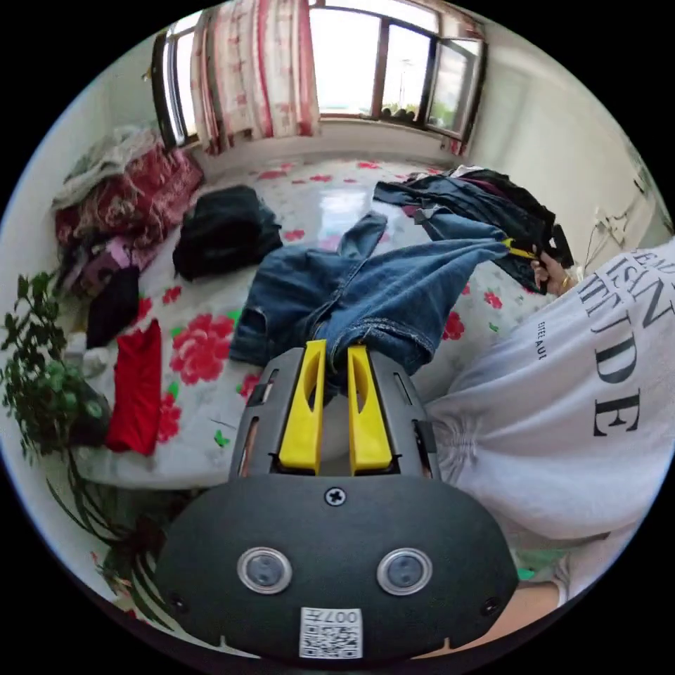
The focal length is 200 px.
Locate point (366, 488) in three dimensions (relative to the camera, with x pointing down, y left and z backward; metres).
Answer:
(0.042, -0.008, -0.048)

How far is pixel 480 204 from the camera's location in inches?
23.11

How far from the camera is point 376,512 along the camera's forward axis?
0.138 ft

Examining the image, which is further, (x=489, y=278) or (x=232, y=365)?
(x=489, y=278)

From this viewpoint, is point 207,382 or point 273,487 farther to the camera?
point 207,382

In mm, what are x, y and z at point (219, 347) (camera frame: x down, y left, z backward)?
(9, 266, -393)

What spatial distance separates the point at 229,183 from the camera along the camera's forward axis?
0.93 m

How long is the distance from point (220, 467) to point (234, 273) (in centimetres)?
49.1

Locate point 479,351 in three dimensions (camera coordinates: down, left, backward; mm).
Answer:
(20, -342, -413)

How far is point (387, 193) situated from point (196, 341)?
1008 mm

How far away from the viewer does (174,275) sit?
0.50 meters

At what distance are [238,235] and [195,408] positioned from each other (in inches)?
17.82

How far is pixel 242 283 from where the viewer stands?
0.48 metres

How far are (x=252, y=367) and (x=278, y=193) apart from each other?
0.92 m

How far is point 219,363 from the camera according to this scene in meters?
0.38

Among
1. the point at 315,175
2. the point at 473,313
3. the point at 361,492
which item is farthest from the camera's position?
the point at 315,175

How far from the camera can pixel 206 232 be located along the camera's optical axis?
0.40 m

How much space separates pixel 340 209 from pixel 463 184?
1.969 feet

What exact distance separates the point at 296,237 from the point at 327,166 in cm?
100.8

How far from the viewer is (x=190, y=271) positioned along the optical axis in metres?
0.45

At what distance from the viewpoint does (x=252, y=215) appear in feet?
1.47

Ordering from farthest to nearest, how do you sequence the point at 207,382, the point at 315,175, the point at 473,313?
1. the point at 315,175
2. the point at 473,313
3. the point at 207,382

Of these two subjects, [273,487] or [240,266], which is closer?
[273,487]
